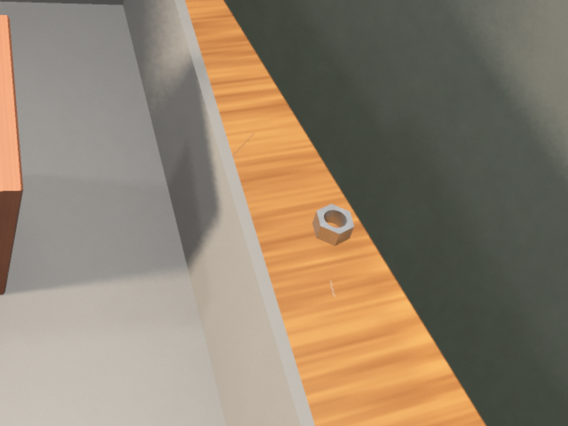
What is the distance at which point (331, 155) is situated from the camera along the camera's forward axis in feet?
2.882

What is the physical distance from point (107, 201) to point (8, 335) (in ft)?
0.275

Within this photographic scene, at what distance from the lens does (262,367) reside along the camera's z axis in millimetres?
362

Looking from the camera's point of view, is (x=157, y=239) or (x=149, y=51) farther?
(x=149, y=51)

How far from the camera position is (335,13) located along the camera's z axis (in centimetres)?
83.5

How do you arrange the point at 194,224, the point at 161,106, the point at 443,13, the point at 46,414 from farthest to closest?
the point at 443,13, the point at 161,106, the point at 194,224, the point at 46,414

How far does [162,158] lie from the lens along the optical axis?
493mm

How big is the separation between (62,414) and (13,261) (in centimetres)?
7.5

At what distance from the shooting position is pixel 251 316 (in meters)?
0.371

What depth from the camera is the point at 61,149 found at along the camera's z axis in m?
0.487

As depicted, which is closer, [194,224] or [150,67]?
[194,224]

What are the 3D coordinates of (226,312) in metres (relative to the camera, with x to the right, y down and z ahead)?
(-0.021, 0.037, 0.401)

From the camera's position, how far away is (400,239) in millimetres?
804

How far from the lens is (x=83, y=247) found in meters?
0.451

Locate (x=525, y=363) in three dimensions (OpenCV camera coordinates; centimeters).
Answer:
(15.5, 9.7, 69.3)

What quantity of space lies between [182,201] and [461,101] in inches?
11.95

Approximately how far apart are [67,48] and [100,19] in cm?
3.1
